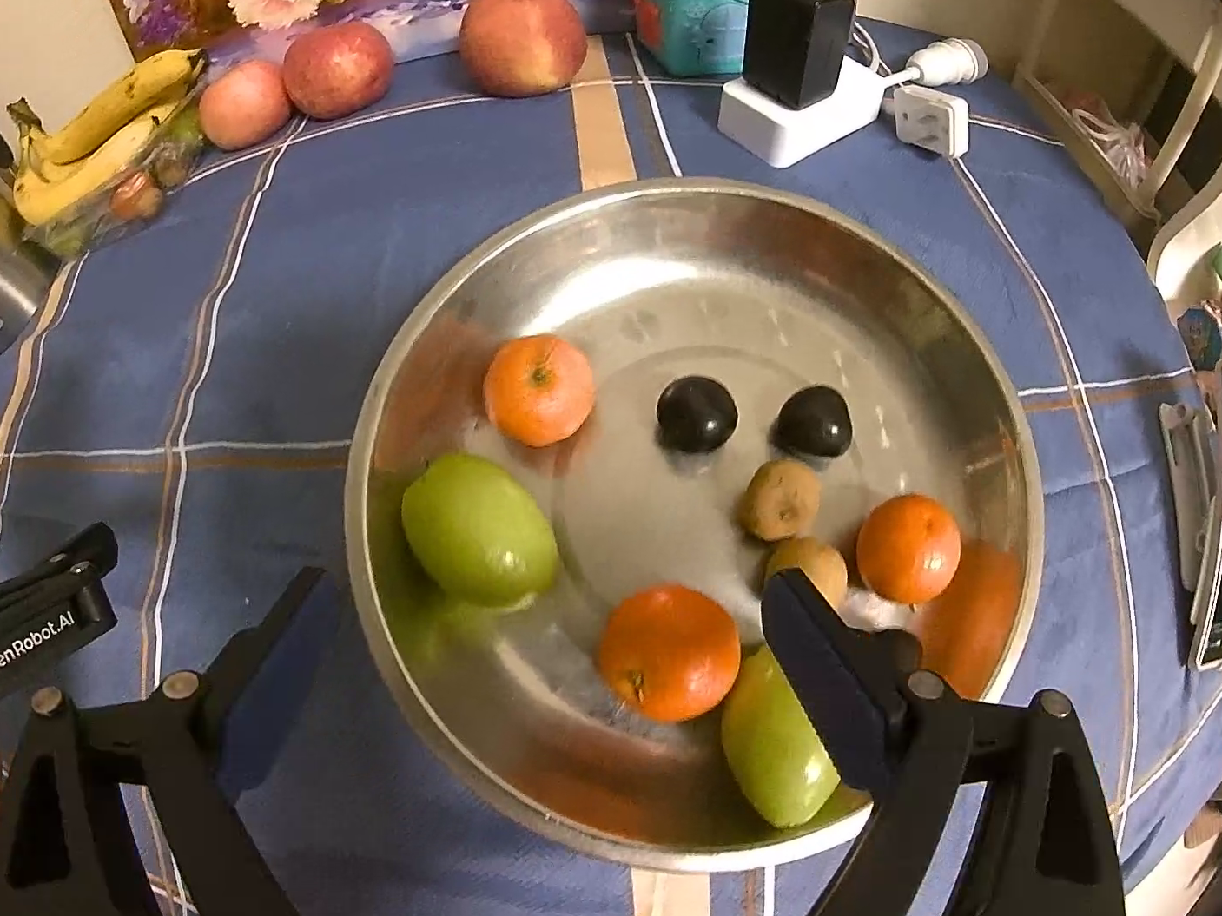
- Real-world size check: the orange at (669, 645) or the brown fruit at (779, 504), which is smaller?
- The brown fruit
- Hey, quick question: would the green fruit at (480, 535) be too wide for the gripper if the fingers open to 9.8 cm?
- No
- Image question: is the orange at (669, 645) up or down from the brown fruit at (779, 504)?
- Down
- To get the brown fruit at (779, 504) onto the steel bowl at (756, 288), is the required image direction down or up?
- Up
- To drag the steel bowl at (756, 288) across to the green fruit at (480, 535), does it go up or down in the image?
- Down
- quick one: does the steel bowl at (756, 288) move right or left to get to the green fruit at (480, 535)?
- Left
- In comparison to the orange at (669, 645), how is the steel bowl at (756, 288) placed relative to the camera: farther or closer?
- Farther
